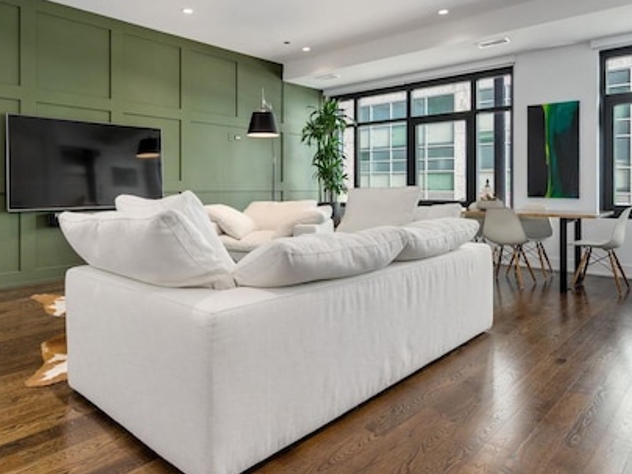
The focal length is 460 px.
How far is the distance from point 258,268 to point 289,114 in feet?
19.6

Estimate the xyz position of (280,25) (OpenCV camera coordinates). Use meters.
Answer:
(-0.44, -2.53, 5.27)

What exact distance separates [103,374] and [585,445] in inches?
75.0

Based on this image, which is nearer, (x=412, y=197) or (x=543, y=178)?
(x=412, y=197)

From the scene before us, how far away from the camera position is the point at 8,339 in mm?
2905

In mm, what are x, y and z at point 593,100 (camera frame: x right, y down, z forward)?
(3155, -1589, 5448)

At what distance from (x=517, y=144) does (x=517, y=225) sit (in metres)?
1.73

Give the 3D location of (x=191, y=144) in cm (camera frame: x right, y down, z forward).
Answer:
(-166, -123, 588)

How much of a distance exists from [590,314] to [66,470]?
147 inches

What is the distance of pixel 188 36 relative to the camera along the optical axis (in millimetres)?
5585

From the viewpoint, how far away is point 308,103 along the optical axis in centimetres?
765

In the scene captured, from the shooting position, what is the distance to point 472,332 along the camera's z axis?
3038 millimetres

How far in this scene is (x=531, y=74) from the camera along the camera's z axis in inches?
228

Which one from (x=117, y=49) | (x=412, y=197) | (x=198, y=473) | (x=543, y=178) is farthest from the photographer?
(x=543, y=178)

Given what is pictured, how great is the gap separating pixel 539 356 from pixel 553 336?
47 centimetres

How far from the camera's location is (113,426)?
6.28 ft

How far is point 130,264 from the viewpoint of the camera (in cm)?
174

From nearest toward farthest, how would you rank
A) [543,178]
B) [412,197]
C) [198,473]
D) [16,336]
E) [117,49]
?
[198,473]
[16,336]
[412,197]
[117,49]
[543,178]

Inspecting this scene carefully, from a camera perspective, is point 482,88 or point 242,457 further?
point 482,88

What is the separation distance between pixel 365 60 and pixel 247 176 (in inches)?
92.1

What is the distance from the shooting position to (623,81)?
5.41 metres

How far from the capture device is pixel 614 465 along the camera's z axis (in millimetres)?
1800

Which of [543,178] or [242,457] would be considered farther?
[543,178]
